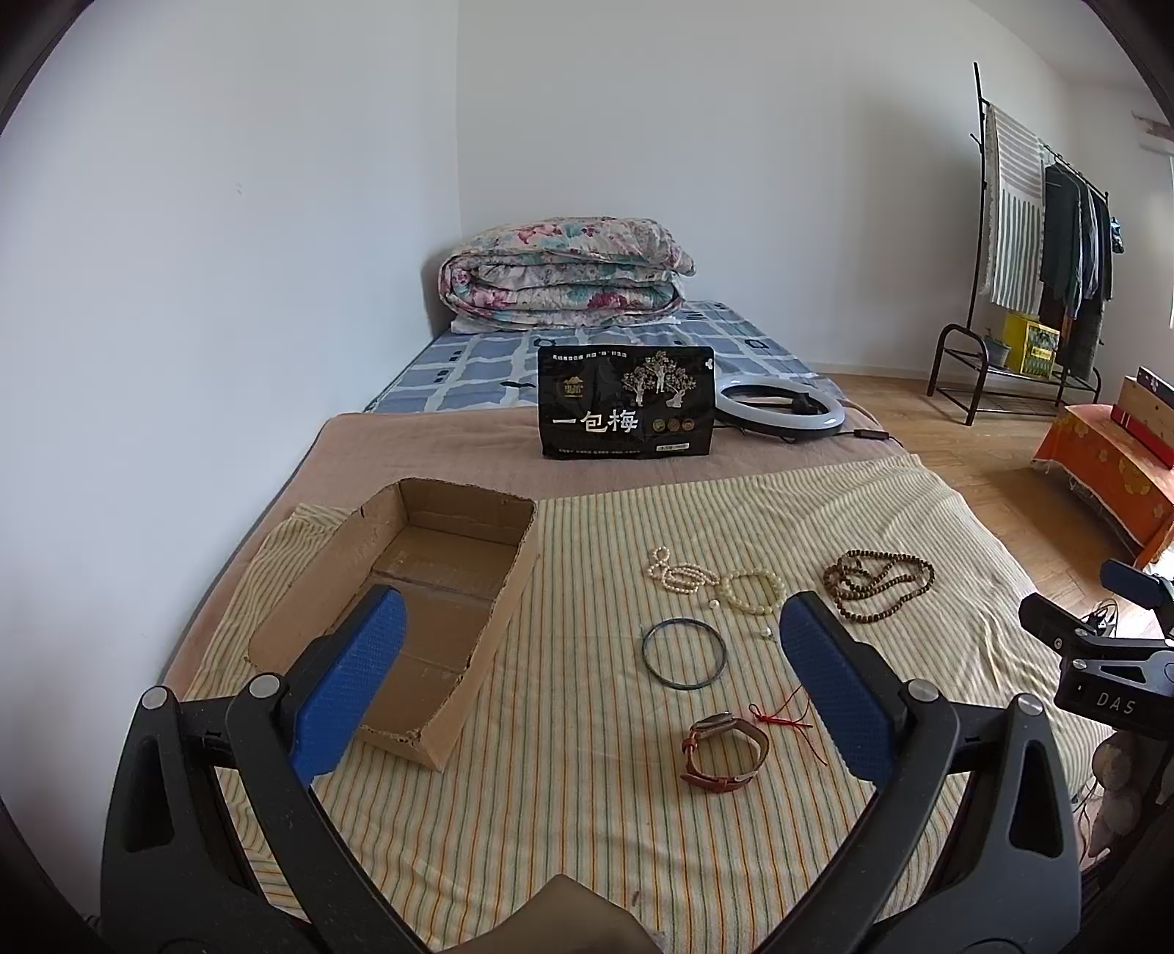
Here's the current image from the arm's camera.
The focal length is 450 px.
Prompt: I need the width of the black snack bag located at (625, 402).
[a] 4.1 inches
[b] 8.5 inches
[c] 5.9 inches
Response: c

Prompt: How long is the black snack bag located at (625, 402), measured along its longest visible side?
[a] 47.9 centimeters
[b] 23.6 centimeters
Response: b

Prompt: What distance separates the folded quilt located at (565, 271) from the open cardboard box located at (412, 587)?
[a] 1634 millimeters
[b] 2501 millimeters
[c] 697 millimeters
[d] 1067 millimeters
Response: d

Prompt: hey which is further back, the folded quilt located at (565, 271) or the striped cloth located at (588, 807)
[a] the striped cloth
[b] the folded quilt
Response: b

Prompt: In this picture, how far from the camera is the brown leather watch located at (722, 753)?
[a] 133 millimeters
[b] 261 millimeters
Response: b

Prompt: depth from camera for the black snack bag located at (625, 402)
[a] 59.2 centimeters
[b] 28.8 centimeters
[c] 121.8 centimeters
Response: a

